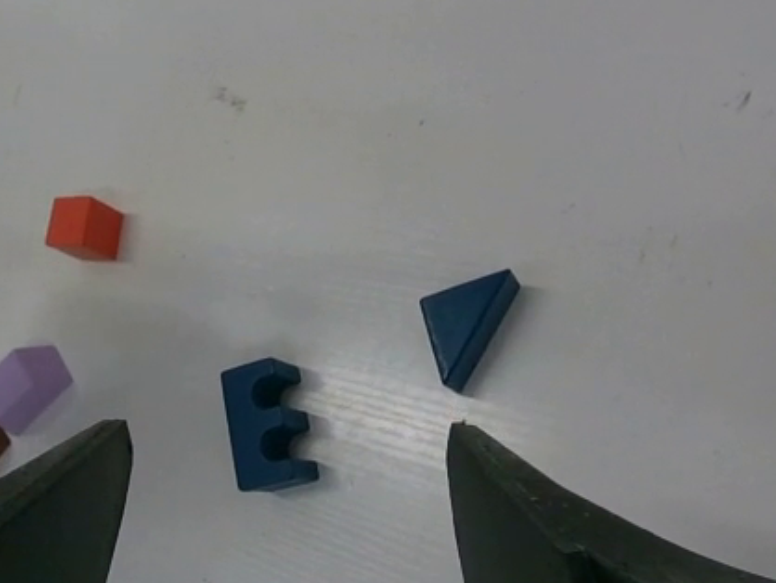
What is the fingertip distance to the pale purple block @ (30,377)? 30.8 centimetres
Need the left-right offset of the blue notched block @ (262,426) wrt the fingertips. 1.8 centimetres to the left
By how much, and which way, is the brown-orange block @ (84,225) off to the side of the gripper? 12.5 centimetres to the left
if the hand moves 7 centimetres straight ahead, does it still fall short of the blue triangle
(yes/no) yes
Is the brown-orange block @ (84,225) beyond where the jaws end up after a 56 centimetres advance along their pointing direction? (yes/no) no
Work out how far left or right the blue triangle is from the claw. 6.9 centimetres to the right
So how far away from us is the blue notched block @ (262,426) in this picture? 33.9 centimetres
